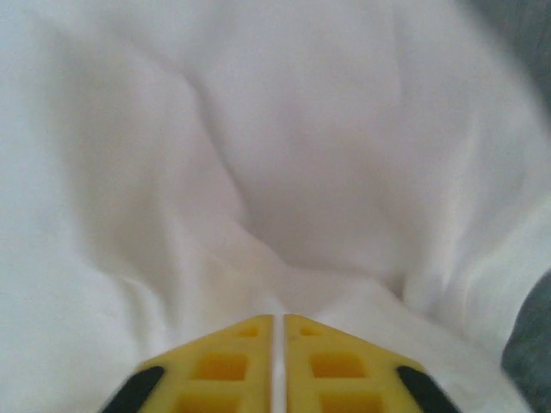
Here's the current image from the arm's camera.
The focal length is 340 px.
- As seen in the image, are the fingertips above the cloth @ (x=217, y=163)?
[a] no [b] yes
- a
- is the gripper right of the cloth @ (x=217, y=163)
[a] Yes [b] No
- a
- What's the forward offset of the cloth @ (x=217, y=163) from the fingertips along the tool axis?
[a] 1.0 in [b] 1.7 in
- b
